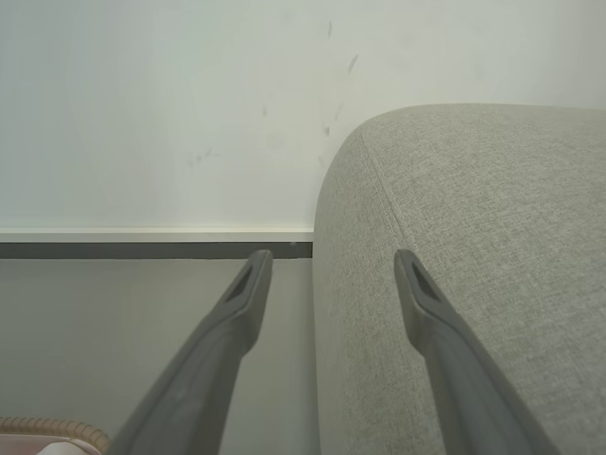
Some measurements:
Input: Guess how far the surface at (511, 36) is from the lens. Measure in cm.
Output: Around 37.1 cm
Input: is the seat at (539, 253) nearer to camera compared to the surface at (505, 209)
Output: Yes
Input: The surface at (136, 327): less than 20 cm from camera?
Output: No
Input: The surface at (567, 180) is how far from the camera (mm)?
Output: Around 139 mm
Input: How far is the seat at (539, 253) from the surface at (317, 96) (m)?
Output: Around 0.376 m
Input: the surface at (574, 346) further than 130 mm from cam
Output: No
